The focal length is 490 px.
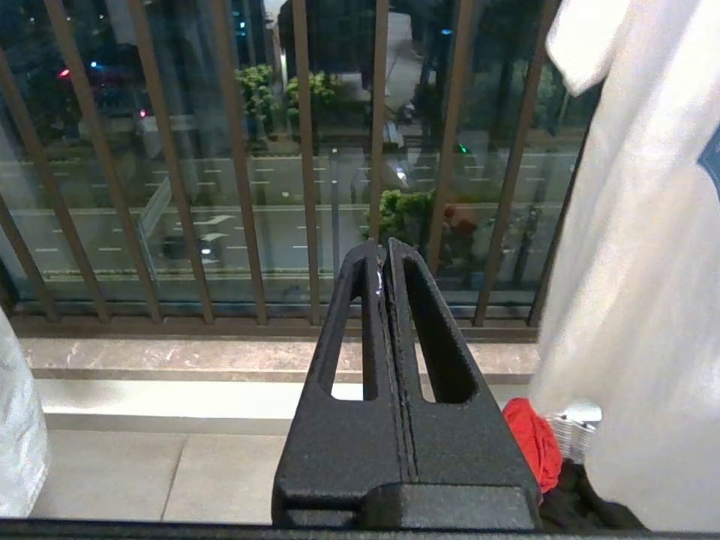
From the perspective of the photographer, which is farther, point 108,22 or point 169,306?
point 169,306

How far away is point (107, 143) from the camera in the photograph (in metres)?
0.952

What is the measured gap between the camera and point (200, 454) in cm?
130.5

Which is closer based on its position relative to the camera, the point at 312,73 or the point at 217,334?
the point at 312,73

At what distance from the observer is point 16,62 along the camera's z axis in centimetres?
85.6

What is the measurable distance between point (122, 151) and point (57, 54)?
19.7 cm

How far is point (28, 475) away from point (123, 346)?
489mm

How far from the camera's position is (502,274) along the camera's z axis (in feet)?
3.784

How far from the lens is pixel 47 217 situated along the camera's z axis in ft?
3.522

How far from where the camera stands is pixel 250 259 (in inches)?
44.08

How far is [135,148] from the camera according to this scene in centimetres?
95.9

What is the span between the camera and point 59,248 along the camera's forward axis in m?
1.126

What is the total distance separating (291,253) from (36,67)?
1.967 feet

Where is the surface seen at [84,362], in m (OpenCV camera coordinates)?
(-0.694, 0.234, 1.199)

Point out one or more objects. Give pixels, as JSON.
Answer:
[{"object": "red cloth", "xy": [530, 439]}]

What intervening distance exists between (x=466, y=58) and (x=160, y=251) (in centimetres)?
77.1

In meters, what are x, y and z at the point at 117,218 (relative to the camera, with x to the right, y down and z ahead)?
(-0.539, -0.114, 1.067)
